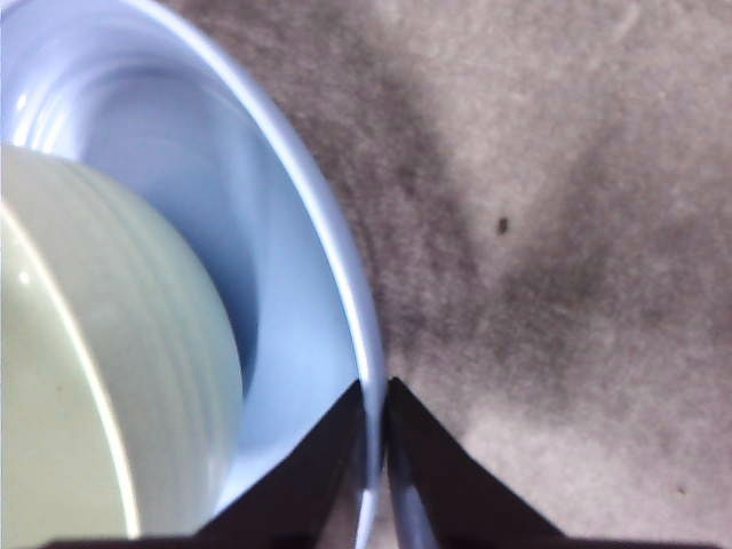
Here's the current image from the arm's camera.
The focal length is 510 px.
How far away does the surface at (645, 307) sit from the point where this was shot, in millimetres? 103 millimetres
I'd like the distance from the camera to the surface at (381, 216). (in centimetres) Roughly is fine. 13 centimetres
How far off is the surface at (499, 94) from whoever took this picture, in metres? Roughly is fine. 0.11 metres
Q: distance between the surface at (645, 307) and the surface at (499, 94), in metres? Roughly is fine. 0.05 metres
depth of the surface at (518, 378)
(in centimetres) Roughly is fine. 12 centimetres
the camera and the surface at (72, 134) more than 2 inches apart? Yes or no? Yes
